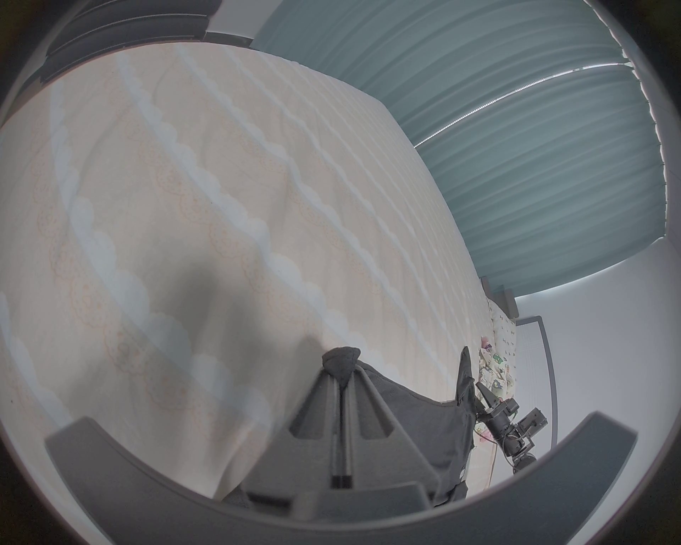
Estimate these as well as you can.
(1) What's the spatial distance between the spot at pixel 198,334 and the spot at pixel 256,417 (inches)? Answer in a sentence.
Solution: That's roughly 2.2 inches.
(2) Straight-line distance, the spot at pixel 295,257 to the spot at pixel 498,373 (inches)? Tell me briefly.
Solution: 30.9 inches or so.
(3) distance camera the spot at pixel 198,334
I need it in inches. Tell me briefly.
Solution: Roughly 3.0 inches from the viewpoint.
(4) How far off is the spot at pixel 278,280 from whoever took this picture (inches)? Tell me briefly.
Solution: Somewhere near 4.6 inches.
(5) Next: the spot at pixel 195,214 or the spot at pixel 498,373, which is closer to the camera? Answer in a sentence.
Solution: The nearer one is the spot at pixel 195,214.
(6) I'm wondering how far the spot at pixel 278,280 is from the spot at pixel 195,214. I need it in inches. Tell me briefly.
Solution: 2.6 inches
